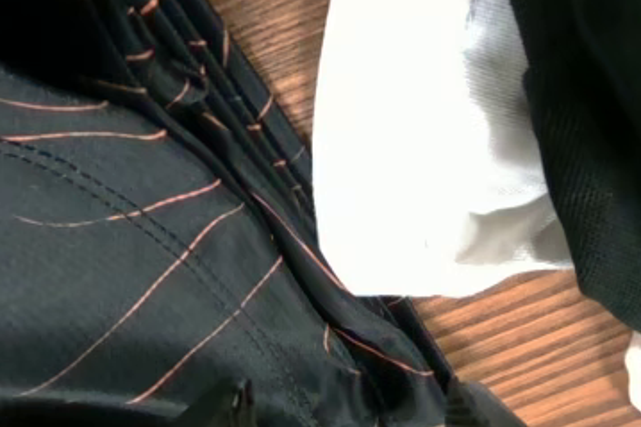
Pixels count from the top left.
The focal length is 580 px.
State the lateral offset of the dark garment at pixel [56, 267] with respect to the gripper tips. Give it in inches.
left: 2.2
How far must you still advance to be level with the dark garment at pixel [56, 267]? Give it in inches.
0.9
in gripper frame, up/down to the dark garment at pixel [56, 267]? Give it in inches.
up: 0.5
